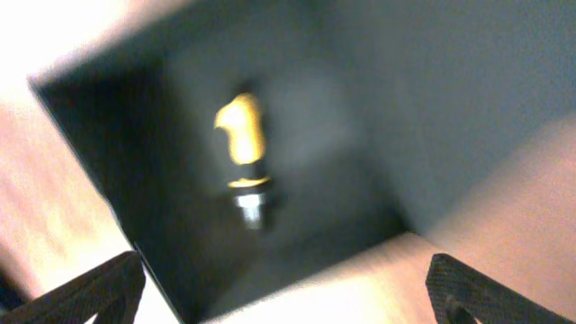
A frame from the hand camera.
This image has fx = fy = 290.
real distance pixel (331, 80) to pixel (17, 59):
263 mm.
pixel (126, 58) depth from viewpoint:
205 mm.
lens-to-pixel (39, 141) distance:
257 mm.
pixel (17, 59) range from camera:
243 mm.
